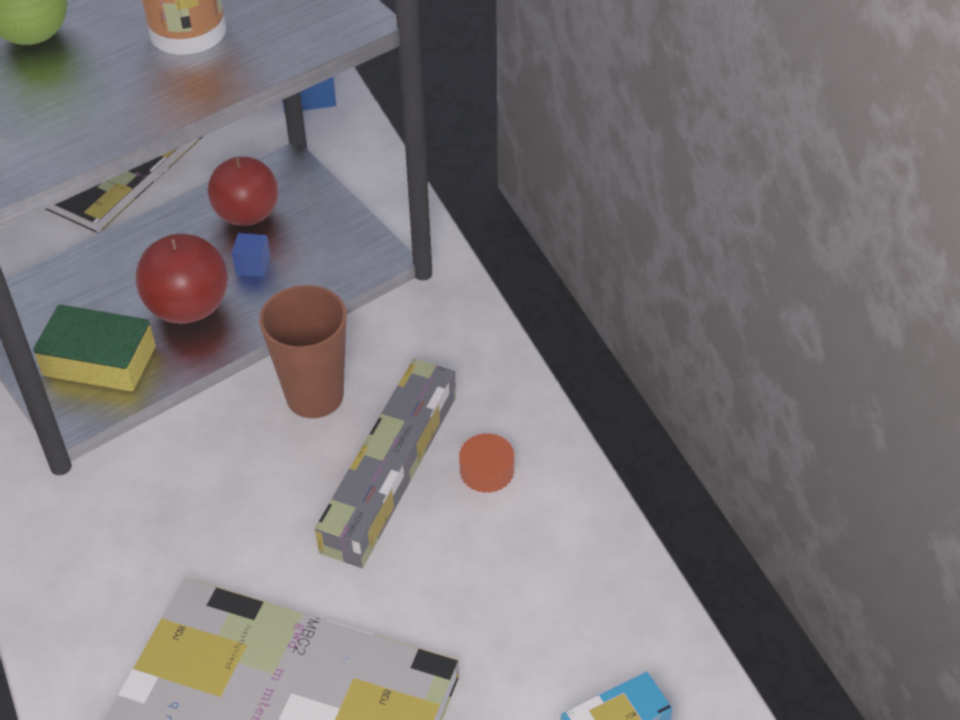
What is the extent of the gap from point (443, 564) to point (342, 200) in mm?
437

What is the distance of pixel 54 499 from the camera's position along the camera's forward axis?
4.256 feet

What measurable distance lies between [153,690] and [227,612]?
0.084 metres

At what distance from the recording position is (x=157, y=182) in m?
1.561

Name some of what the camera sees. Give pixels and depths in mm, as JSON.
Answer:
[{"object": "cap", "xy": [486, 462], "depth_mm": 1289}, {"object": "block", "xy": [251, 255], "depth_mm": 1426}]

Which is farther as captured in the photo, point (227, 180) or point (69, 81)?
point (227, 180)

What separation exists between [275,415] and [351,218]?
0.244m

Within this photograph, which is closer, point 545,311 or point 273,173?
point 273,173

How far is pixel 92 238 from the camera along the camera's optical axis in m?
1.484

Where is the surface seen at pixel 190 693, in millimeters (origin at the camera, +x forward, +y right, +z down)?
(1143, -219, 252)

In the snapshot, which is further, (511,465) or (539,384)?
(539,384)

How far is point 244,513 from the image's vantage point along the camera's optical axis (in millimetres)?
1285

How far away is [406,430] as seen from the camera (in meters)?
1.292

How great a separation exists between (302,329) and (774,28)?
563mm

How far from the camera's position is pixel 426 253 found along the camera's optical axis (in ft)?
4.714

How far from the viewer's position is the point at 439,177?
2.479 m

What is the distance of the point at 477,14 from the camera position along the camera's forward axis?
9.084 feet

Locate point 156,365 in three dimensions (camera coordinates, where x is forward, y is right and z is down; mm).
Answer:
(1374, -294, 5)
